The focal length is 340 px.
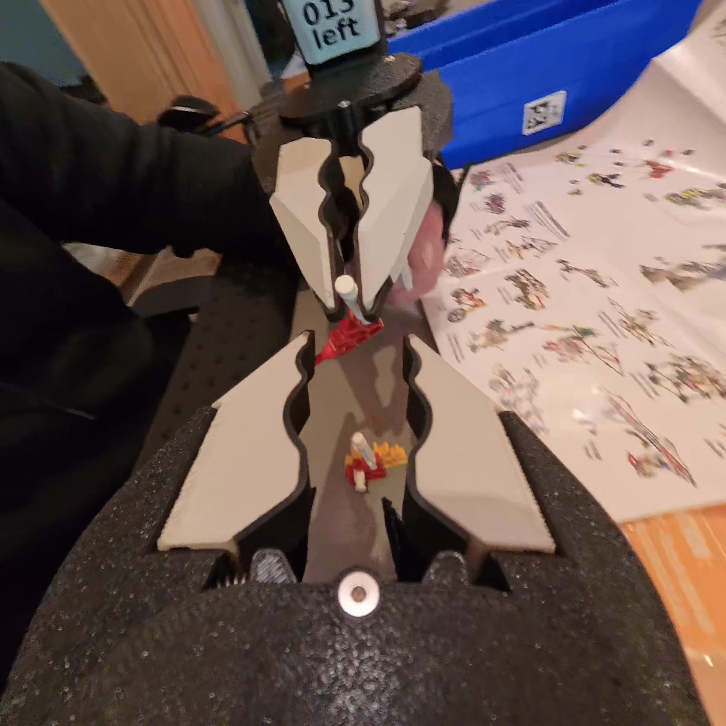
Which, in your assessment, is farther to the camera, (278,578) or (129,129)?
(129,129)

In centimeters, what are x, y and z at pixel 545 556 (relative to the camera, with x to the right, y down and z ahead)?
(3.2, 3.4, 5.9)

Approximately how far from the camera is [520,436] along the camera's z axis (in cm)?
8.4

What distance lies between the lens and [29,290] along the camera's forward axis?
0.26m

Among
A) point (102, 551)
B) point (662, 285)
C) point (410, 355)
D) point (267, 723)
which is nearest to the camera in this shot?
point (267, 723)

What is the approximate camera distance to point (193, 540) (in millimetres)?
61

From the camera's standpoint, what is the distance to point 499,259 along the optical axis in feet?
0.94

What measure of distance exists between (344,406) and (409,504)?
0.18m

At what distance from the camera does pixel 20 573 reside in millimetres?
224

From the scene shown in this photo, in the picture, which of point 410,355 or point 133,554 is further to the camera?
point 410,355

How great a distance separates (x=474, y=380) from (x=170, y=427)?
220 mm

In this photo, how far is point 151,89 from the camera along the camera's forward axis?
2.130ft

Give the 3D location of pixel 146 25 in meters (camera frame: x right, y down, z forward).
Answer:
(-0.353, -0.550, 0.581)

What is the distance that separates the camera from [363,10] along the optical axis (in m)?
0.17

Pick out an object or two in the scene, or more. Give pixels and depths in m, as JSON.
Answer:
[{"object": "printed instruction sheet", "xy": [617, 318], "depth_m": 0.220}]

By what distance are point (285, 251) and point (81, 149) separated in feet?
0.58

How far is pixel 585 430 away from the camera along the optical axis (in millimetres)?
179

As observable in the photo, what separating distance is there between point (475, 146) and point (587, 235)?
18.7 cm
